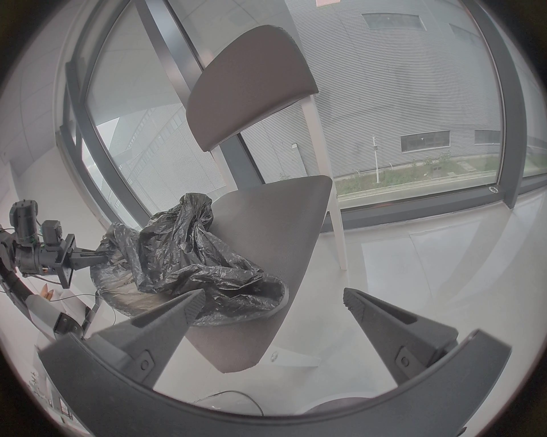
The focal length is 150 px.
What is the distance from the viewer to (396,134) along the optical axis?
0.424m

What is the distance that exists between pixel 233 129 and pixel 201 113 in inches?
4.48

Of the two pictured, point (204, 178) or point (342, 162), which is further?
point (204, 178)

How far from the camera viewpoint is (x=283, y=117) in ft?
1.681

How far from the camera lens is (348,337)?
348mm

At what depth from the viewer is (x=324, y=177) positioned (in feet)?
0.966

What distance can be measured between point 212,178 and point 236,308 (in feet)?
2.439

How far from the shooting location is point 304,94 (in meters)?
0.221

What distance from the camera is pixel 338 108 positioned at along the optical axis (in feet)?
1.451

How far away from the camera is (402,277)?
0.402 meters

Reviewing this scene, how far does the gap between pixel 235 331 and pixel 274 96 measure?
382mm

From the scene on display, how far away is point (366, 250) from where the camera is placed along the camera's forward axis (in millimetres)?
565

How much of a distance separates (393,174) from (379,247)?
1.065 feet

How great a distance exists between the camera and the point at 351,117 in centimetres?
44.7

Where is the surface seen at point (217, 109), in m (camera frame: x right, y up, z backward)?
(-0.139, 0.278, -0.303)

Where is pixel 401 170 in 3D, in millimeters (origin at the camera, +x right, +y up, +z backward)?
(558, 217, -497)

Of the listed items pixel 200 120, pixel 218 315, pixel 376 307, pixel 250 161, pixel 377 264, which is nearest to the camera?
pixel 376 307

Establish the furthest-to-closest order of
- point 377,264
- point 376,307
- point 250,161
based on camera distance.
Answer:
point 250,161, point 377,264, point 376,307

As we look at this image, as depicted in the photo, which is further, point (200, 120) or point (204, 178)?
point (204, 178)

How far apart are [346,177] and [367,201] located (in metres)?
0.167

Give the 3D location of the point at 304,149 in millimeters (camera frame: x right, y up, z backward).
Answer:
(131, 296, -575)

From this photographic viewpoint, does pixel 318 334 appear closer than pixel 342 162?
Yes

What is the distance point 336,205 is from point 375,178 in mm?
387
